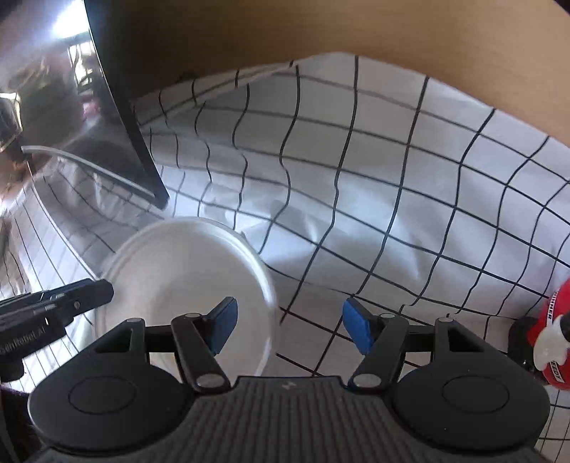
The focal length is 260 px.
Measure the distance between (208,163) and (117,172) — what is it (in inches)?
3.82

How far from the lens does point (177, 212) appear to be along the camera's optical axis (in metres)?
0.300

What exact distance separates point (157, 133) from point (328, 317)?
277mm

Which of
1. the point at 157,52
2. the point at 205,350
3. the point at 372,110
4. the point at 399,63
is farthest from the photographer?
the point at 157,52

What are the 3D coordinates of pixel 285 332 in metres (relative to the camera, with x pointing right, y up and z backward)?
(-0.003, -0.083, -0.226)

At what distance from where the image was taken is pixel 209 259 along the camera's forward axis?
161 millimetres

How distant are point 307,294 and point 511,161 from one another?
211mm

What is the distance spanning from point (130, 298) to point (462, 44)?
292 millimetres

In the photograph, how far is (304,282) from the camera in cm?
23.7

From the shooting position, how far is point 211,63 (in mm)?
200

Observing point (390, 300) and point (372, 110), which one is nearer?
point (372, 110)

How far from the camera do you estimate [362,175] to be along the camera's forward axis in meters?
0.194

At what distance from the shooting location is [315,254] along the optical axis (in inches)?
8.89

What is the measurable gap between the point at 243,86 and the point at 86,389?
0.767ft

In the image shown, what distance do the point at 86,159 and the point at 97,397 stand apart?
1.039 ft

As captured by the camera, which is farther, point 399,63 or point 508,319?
point 508,319

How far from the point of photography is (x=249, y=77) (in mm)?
191

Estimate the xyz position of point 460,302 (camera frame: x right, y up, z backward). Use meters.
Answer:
(0.152, -0.056, -0.196)

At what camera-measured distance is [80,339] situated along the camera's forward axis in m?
0.197

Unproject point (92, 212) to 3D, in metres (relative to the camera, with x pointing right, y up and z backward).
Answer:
(-0.292, 0.039, -0.317)

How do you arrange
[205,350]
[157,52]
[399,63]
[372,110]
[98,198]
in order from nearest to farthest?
1. [205,350]
2. [399,63]
3. [372,110]
4. [157,52]
5. [98,198]

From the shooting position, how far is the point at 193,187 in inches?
11.35
